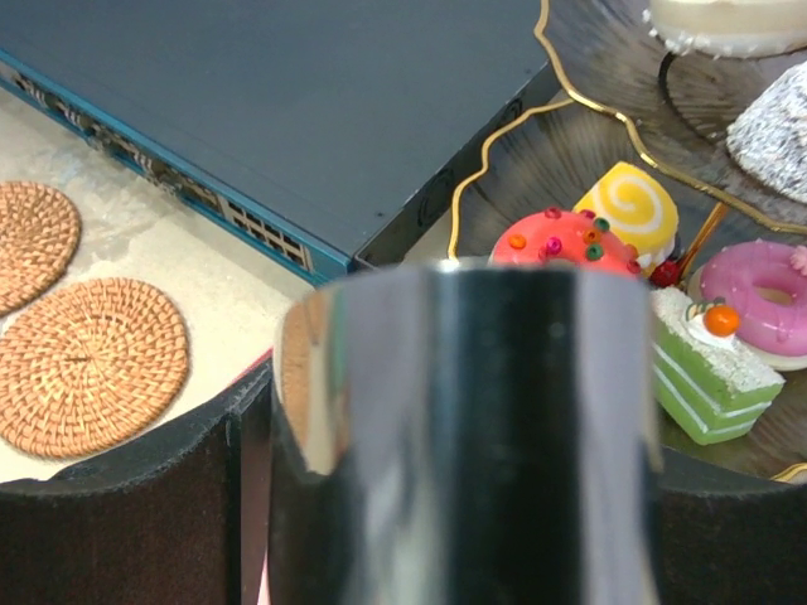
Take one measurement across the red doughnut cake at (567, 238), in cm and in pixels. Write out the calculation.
Real size ≈ 5.9 cm
Edge pixels: (504, 233), (632, 245)
Size in pixels = √((632 - 504)² + (245 - 233)²) = 129 px
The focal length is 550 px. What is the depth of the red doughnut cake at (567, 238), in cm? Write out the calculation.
Distance = focal length × real size / size in pixels = 550 × 5.9 / 129 = 25.2 cm
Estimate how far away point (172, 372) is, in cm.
26.8
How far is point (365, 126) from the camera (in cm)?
31.3
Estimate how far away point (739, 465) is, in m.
0.217
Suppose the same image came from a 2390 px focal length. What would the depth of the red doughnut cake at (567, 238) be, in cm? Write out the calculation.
Distance = focal length × real size / size in pixels = 2390 × 5.9 / 129 = 109.3 cm
